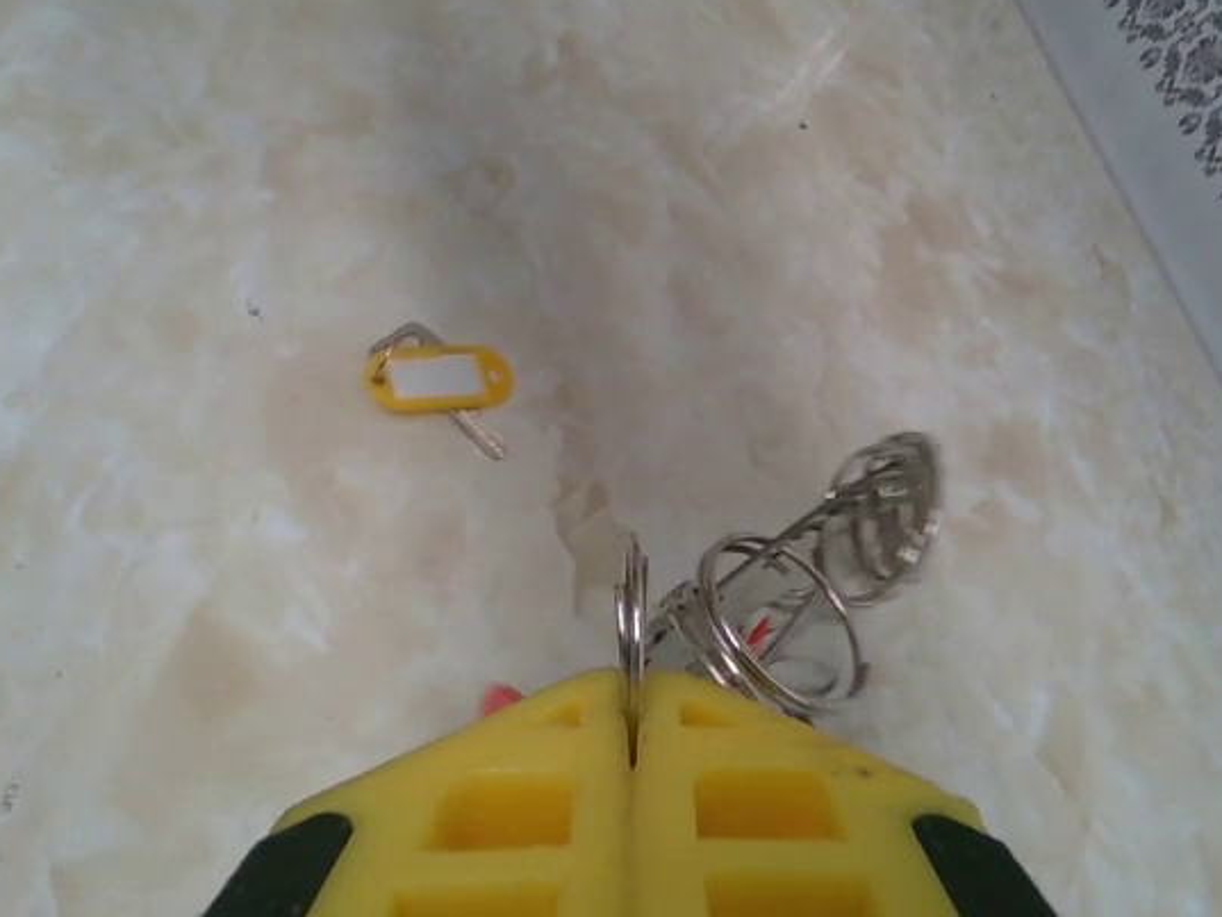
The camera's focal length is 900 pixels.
### Before I go further, how long is the yellow tag at column 426, row 376, in mm?
47 millimeters

### Tell me the distance from the camera to the yellow tag at column 426, row 376. [mm]
281 millimeters

